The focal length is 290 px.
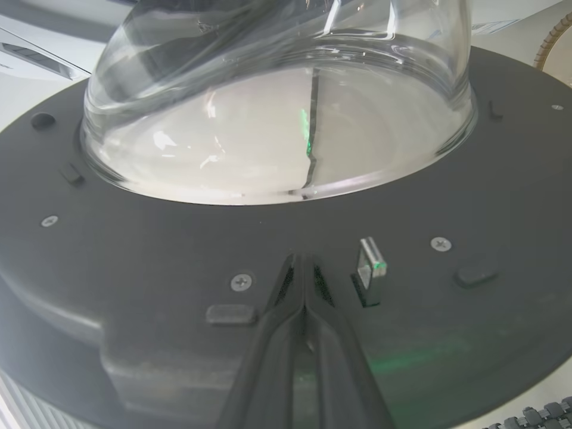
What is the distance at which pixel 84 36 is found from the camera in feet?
0.967

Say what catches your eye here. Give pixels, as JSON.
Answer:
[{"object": "latch", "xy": [371, 268]}]

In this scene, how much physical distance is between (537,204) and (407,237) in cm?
5.4

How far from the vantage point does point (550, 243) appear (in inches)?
3.91

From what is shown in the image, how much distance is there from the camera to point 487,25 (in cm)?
46.3

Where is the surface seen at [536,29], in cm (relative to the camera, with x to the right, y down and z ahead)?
(41.5, -30.8, 46.2)

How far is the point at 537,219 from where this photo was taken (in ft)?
0.346

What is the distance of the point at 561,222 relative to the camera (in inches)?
4.08

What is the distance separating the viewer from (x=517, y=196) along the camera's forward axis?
113mm

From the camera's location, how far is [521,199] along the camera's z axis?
112mm

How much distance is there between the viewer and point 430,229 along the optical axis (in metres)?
0.109

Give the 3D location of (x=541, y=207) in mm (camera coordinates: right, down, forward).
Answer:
(97, -3, 109)
